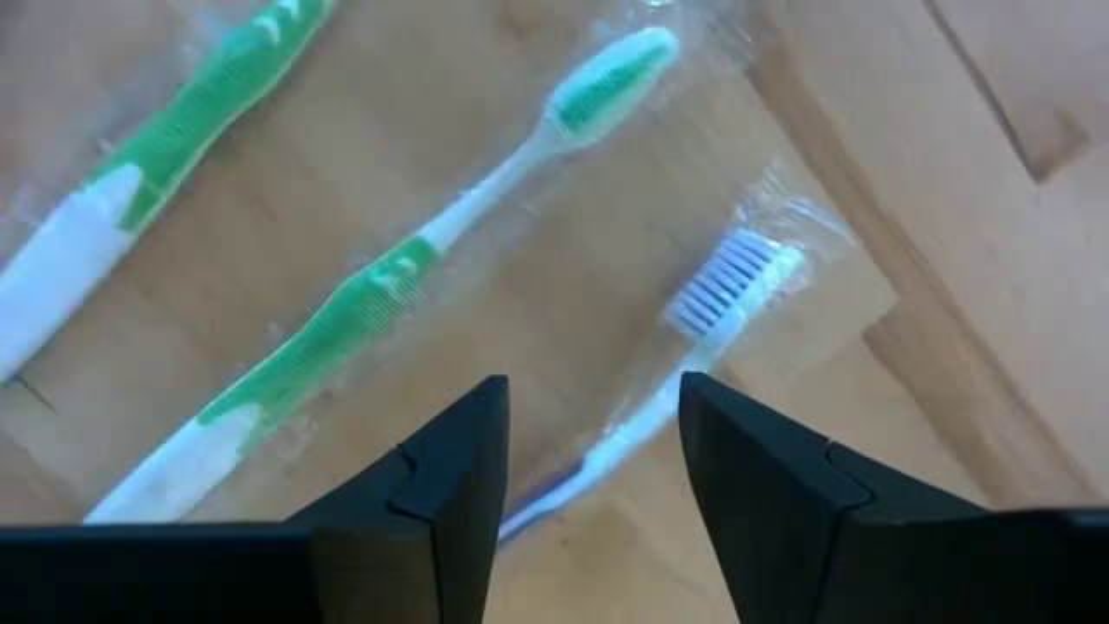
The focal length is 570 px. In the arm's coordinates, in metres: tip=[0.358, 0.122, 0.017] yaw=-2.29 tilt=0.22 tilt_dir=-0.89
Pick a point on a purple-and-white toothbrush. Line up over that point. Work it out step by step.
Purple-and-white toothbrush: at (695, 338)
Going straight down, the gripper lands at: (591, 368)
Error right in the picture ≈ 0.025 m
Error up in the picture ≈ 0.007 m
Picture right, in the arm's axes = (cos(yaw), sin(yaw)) = (cos(-2.29), sin(-2.29)) = (-0.659, -0.752)
Picture up, in the arm's axes = (-sin(yaw), cos(yaw)) = (0.752, -0.659)
Move = error right * picture right + error up * picture up = 0.025 * (-0.659, -0.752) + 0.007 * (0.752, -0.659) = (-0.011, -0.023) m
Target = tip + move = (0.358, 0.122) + (-0.011, -0.023) = (0.347, 0.099) m
Distance to move = sqrt((-0.011)^2 + (-0.023)^2) = 0.025 m
Lined up to begin with (within 0.02 m)? 0.025 >= 0.02, so no
